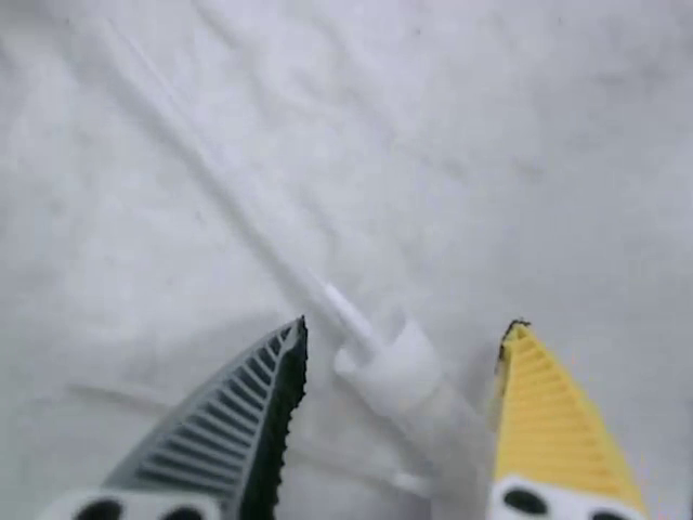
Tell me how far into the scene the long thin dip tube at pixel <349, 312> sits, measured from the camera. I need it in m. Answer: ~0.134 meters
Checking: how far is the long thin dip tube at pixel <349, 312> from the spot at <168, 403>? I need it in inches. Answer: ~2.3 inches
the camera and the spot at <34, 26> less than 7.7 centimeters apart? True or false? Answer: false
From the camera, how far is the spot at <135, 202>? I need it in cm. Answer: ~13.7 centimeters
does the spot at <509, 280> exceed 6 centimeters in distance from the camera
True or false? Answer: true
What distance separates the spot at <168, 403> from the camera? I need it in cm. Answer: ~14.0 centimeters
